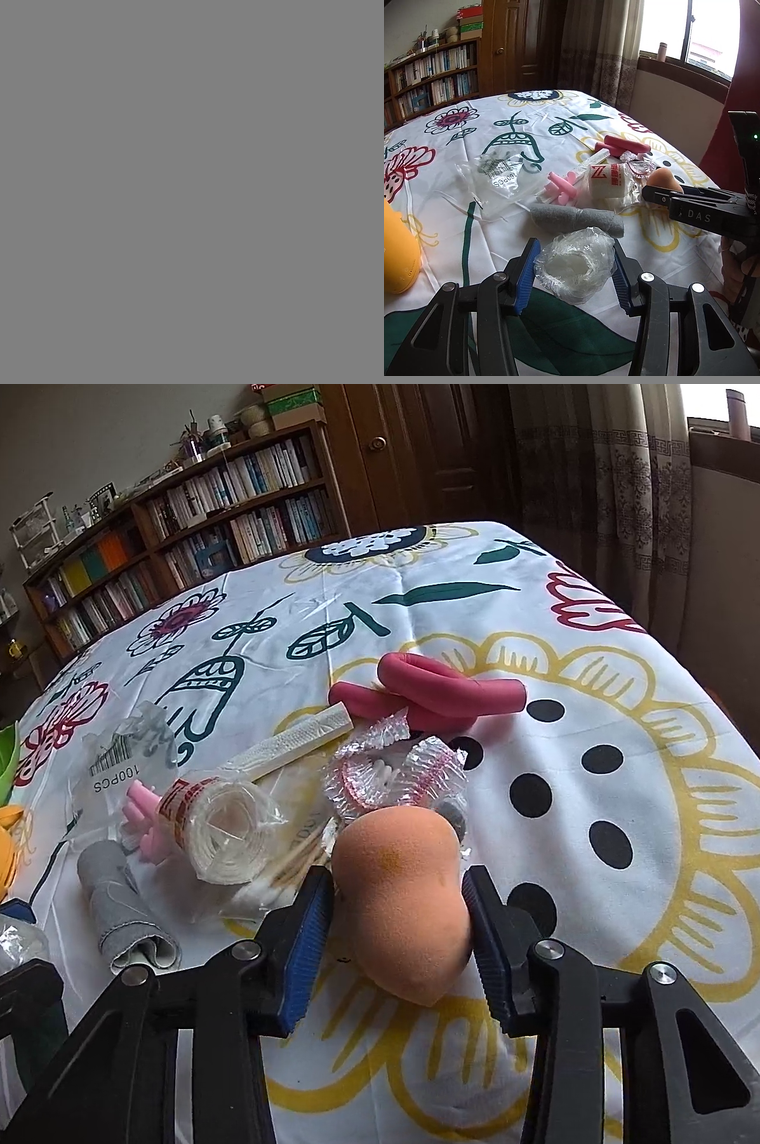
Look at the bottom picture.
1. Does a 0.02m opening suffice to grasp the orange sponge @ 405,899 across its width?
no
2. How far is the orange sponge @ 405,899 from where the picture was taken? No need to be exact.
10cm
